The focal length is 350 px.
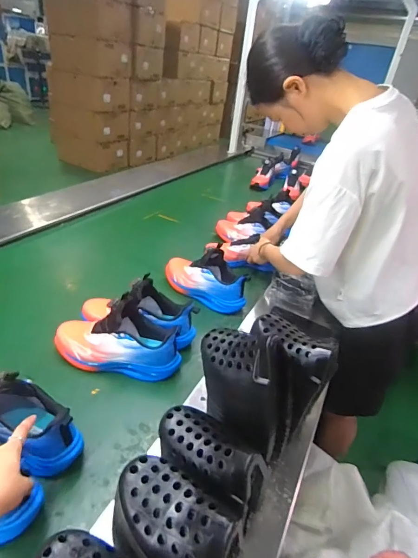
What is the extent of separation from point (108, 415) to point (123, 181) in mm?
1415

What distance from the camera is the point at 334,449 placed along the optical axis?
1.177m

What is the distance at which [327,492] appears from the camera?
81.5 cm

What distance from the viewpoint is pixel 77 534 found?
1.142ft

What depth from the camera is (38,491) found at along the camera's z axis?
0.480 m

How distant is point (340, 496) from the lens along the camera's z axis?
2.803 feet

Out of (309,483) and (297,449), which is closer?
(297,449)

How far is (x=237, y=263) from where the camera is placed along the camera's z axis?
3.858ft

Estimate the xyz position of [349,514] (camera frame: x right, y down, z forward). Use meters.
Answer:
(0.341, 0.570, 0.835)

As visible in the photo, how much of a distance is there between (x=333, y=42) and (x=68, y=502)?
95.8cm

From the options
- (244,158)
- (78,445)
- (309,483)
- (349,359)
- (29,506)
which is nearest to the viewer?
(29,506)

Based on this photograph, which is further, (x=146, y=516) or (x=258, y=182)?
(x=258, y=182)

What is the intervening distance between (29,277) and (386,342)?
3.719 ft

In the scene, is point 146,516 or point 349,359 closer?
point 146,516

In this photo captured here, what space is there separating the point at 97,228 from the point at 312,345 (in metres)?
1.035

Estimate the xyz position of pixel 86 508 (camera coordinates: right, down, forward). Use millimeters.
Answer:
(-186, 349, 526)

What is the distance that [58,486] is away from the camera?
54.2 centimetres

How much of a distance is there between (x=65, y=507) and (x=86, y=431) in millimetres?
120

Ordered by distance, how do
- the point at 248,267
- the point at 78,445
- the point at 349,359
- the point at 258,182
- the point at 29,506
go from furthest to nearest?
the point at 258,182 > the point at 349,359 > the point at 248,267 > the point at 78,445 > the point at 29,506

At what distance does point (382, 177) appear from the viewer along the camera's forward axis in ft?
2.232

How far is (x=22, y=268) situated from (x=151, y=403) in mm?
603

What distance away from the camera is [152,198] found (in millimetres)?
1616

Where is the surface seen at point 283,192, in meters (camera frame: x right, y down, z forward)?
(0.341, -0.394, 1.580)
